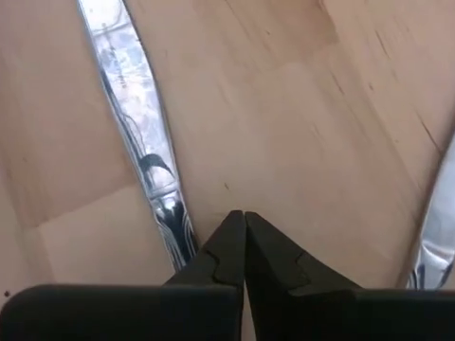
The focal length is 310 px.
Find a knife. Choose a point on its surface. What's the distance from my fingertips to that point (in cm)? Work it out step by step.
Where the fingertips would meet: pixel (248, 224), depth ≈ 10.9 cm
Knife: pixel (124, 70), depth ≈ 10.9 cm
Ahead = object depth - fingertip depth = 10.9 - 10.9 = 0.0 cm
Right of the fingertips ≈ -4.4 cm
Down from the fingertips ≈ -5.5 cm
Distance = sqrt(ahead^2 + right^2 + down^2) = sqrt(0.0^2 + (-4.4)^2 + (-5.5)^2) = 7.0 cm
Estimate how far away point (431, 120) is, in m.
0.104
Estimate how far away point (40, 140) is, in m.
0.108
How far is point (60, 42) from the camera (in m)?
0.112
